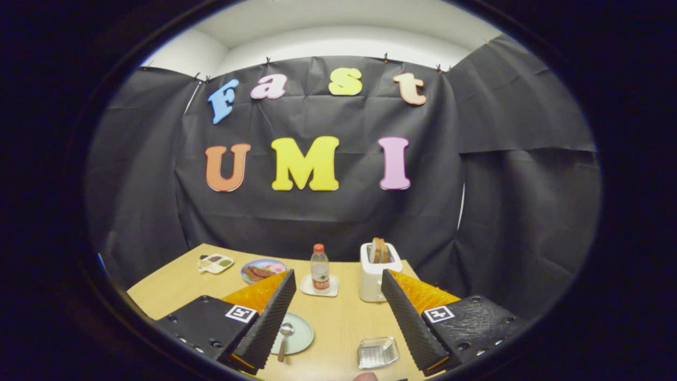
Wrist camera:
By my estimate, the toaster seen at 376,271 is 43.4 cm from the camera.
By my estimate, the light wooden table seen at 342,316 is 38.9 cm from the camera.
By my estimate, the spot at 436,177 is 82.8 cm from the camera.
By my estimate, the spot at 432,180 is 83.7 cm from the camera.
By my estimate, the spot at 228,163 is 86.1 cm from the camera.
By my estimate, the spot at 412,173 is 85.2 cm from the camera.
Relative to the camera, the spot at 403,227 sits at a depth of 87.6 cm.
